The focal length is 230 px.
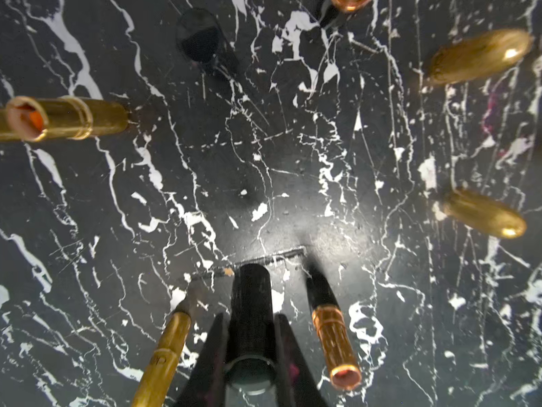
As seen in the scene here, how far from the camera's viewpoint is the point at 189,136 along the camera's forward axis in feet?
0.468

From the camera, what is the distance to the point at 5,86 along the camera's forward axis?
13.0 cm

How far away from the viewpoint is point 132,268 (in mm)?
174

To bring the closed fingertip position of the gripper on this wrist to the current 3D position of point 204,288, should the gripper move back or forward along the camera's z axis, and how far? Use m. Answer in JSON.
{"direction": "forward", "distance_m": 0.084}

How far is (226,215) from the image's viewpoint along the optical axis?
161mm

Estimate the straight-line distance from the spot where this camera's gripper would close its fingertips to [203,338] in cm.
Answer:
13.1

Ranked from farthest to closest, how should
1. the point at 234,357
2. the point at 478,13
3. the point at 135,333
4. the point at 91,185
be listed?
the point at 135,333 → the point at 91,185 → the point at 478,13 → the point at 234,357

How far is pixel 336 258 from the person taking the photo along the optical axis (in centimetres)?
17.4

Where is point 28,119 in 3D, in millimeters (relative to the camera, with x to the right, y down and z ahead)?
(-102, -33, 87)

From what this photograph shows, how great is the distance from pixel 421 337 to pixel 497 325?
58 mm

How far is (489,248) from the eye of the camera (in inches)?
6.82

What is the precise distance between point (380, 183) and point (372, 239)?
0.039m

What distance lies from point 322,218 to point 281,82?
8.7cm

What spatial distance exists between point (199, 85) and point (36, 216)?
154mm

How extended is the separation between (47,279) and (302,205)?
215 millimetres

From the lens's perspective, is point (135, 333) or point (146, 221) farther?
point (135, 333)

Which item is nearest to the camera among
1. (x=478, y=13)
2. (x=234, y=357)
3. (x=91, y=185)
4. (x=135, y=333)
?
(x=234, y=357)

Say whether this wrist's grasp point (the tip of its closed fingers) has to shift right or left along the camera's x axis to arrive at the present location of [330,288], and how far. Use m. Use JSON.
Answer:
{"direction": "right", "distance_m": 0.050}

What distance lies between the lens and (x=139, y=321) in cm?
19.1

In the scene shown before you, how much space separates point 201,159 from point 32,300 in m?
0.194

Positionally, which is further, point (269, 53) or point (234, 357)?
point (269, 53)

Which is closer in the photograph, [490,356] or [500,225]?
[500,225]

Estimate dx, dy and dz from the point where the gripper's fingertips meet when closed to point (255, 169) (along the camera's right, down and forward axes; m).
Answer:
(-0.004, -0.070, 0.055)

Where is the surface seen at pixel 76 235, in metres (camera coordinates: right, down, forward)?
(-0.149, 0.023, 0.163)

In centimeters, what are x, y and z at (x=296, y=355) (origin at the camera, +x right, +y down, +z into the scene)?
(0.8, 4.5, 7.3)

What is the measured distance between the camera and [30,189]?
0.496 feet

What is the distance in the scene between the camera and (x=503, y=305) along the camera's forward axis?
189mm
